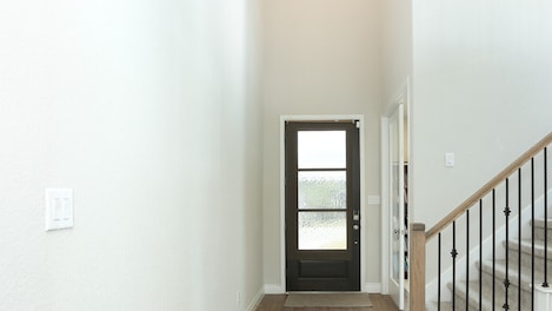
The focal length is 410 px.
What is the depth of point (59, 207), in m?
1.119
